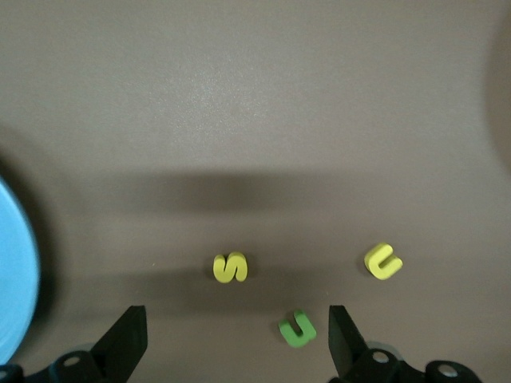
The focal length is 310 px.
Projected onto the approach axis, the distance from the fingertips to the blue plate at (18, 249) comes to 1.3 in.
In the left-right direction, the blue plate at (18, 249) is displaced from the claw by 5.6 in left.
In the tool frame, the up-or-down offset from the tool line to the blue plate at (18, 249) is 1.0 in up.
